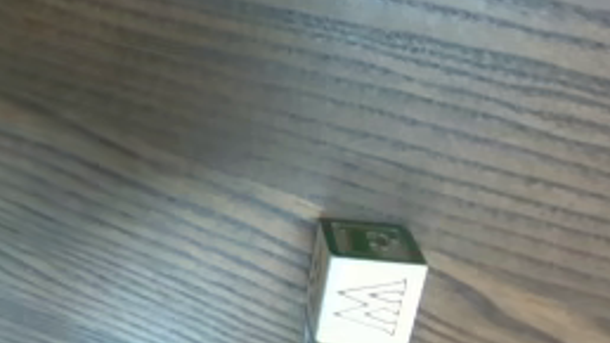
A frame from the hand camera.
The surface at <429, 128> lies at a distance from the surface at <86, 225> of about 12 centimeters.
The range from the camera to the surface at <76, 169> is 24 centimeters.
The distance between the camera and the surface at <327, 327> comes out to 24 centimeters.
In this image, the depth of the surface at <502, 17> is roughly 25 centimeters.
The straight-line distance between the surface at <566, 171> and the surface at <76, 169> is 16 centimeters.
